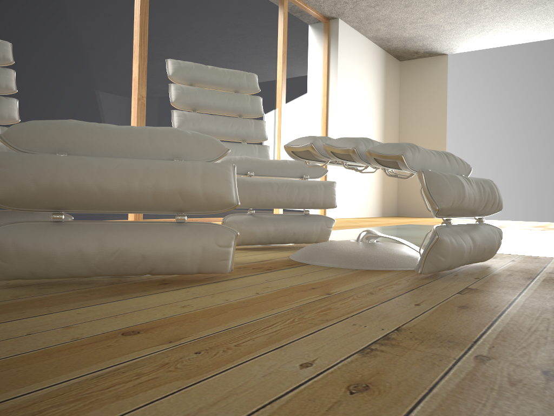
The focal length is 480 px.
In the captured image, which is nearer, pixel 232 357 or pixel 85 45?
pixel 232 357

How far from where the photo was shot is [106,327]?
29.8 inches

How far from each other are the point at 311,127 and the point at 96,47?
2.90 meters

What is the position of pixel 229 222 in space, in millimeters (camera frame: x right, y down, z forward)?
(-192, 117, 1924)

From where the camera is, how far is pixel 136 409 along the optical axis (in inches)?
18.4

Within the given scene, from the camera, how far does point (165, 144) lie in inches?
49.8

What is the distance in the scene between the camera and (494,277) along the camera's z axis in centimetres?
138

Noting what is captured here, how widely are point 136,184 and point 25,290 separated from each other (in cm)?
32

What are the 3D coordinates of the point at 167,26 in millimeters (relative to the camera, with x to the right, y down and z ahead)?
(-867, -1318, 3794)

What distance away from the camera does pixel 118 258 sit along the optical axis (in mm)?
1108

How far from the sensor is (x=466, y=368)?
23.9 inches

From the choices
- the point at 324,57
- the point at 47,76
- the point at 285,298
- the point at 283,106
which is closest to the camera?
the point at 285,298

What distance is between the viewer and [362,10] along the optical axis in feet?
18.4

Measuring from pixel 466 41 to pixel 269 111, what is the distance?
11.1 ft

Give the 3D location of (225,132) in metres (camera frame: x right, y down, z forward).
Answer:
(-0.28, -0.33, 2.63)

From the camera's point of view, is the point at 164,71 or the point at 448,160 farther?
the point at 164,71

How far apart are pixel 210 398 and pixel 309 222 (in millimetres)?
1640

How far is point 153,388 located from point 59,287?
651mm

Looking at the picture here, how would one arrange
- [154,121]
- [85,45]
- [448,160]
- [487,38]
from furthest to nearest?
1. [487,38]
2. [154,121]
3. [85,45]
4. [448,160]

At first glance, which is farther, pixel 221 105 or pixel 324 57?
pixel 324 57

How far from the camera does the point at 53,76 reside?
302 cm

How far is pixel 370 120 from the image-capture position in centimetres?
667

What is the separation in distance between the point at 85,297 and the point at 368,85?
611cm
